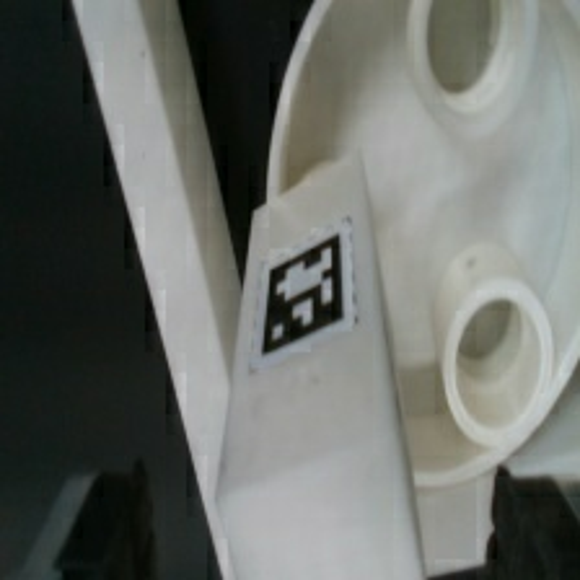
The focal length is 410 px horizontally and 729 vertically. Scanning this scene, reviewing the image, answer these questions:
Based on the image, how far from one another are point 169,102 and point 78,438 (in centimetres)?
11.7

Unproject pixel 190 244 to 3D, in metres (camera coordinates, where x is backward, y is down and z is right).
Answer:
(-0.135, -0.008, -0.034)

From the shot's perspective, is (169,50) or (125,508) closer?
(125,508)

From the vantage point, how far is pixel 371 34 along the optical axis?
134mm

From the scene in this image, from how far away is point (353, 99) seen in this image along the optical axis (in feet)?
0.455

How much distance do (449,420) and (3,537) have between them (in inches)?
8.91

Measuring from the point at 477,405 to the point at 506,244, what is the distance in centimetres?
3.3

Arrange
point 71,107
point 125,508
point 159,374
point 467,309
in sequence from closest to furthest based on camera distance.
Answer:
point 125,508 → point 467,309 → point 71,107 → point 159,374

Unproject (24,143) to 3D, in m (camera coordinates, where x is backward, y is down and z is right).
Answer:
(-0.166, -0.032, -0.109)

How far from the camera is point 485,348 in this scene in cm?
15.3

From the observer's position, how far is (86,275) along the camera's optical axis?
17.6cm

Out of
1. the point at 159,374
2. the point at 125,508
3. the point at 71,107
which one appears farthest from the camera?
the point at 159,374

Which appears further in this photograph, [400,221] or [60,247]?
[60,247]

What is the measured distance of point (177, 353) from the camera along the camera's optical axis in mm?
144

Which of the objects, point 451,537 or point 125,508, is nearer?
point 125,508

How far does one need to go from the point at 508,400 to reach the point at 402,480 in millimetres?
84

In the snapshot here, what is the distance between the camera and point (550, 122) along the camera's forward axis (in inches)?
5.22

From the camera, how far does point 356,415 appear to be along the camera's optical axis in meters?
0.075

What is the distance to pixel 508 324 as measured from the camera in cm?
14.9

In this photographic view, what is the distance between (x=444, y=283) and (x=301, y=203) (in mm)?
58

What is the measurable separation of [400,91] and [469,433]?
68 millimetres

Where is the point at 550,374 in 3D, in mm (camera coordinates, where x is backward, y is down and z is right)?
(-127, 15, 79)

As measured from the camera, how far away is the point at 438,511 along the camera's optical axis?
0.472 ft
